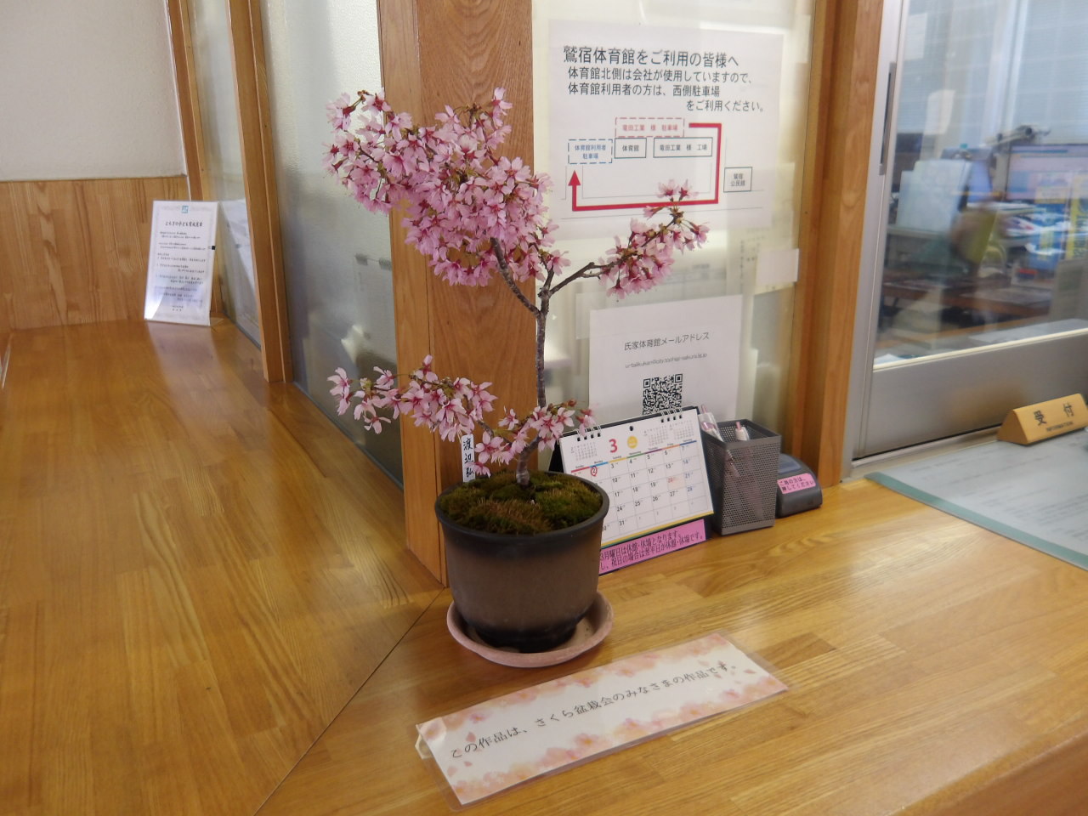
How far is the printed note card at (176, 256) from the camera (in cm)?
218.3
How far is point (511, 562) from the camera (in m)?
0.651
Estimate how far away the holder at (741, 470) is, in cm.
94.1
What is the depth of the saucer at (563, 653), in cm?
72.9
